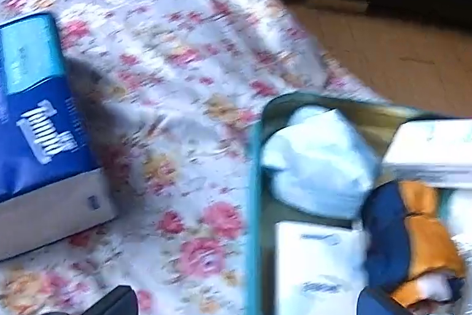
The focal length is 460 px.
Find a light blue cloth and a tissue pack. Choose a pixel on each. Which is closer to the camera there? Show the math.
Light blue cloth: at (322, 163), depth ≈ 29.0 cm
Tissue pack: at (18, 178), depth ≈ 22.0 cm
Compare the depths: 22.0 < 29.0
Closer to the camera: tissue pack
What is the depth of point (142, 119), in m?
0.319
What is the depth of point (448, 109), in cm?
97.8
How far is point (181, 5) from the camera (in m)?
0.418
